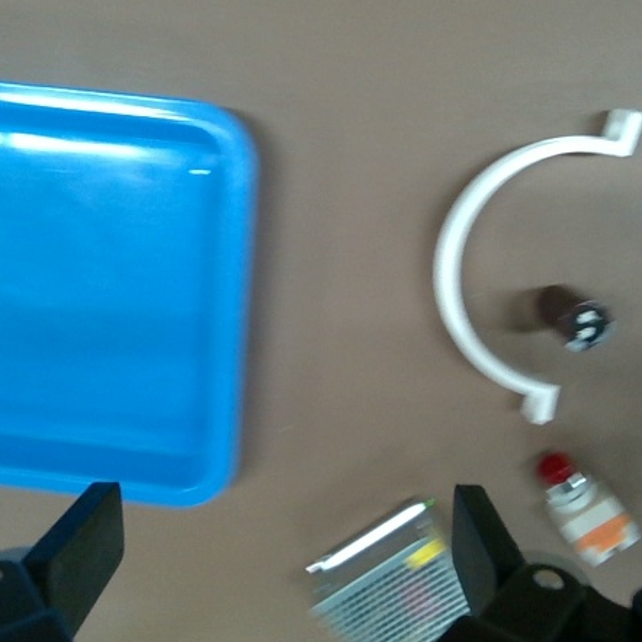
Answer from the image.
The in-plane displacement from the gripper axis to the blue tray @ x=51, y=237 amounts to 17.0cm left and 8.7cm up.
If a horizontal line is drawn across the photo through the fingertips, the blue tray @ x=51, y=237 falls above it.
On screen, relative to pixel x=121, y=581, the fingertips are higher.
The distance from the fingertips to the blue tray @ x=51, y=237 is 28.8cm.
